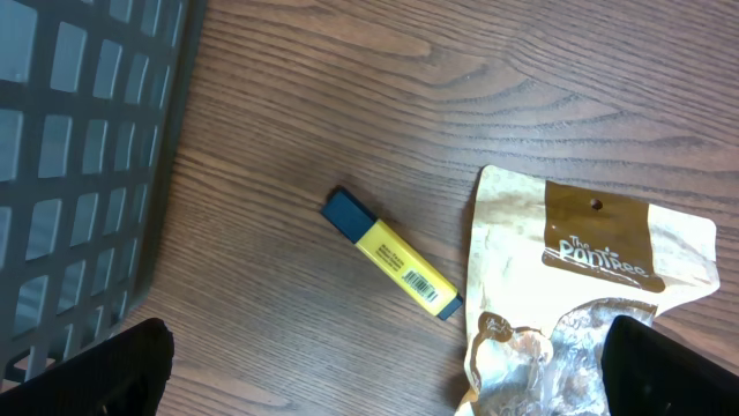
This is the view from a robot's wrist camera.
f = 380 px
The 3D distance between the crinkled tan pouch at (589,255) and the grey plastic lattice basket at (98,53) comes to 275 mm.
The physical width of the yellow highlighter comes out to 24 mm.
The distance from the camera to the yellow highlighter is 252 mm.
